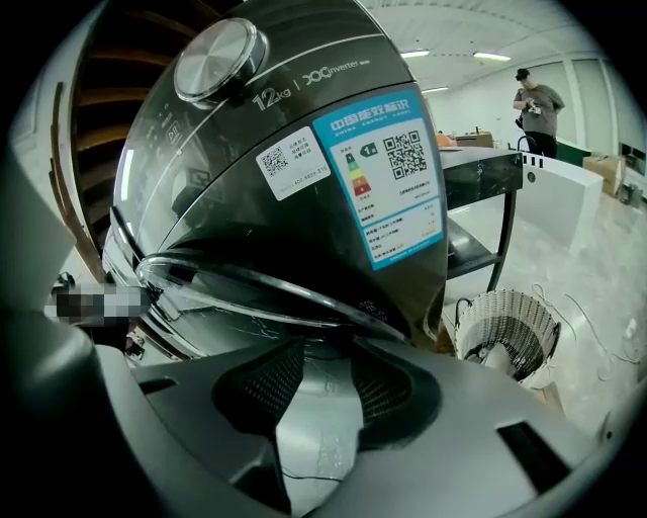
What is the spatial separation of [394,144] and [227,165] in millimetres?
119

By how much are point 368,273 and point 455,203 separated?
1.974 feet

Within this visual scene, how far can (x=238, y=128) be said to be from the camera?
0.08 metres

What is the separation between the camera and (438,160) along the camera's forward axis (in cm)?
8.5

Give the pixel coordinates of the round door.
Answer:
(272, 294)

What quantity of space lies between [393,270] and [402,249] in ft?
0.08

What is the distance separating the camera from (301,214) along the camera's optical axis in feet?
0.36

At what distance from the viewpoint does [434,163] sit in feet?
0.28

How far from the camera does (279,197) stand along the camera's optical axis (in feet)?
0.34

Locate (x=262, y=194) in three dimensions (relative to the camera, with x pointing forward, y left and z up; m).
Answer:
(0.104, 0.047, 0.048)

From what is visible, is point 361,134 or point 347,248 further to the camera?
point 347,248

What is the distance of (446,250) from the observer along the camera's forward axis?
0.12 meters

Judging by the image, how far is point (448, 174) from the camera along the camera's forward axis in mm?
416

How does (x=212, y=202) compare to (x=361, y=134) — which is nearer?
(x=361, y=134)

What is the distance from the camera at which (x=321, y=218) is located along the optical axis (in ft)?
0.36

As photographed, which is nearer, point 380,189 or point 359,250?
point 380,189

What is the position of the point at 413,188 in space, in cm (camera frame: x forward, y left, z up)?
(9.6, -6.4, 5.0)

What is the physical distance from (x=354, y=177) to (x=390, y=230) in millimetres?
49
